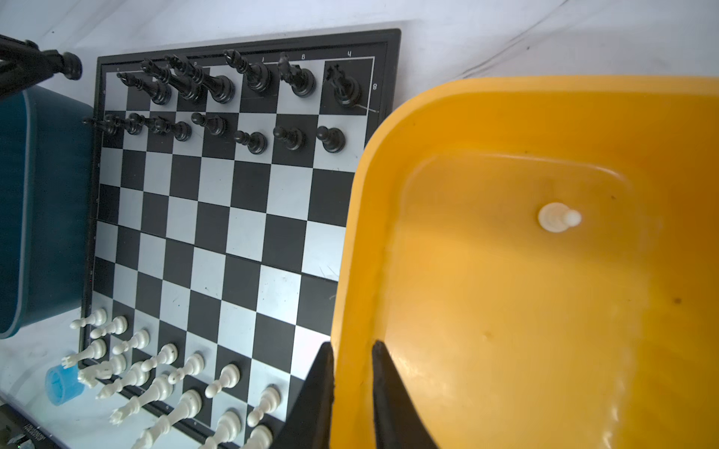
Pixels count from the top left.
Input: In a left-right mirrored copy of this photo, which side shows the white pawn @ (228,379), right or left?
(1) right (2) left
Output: 1
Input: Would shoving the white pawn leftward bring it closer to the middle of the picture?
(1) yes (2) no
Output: 2
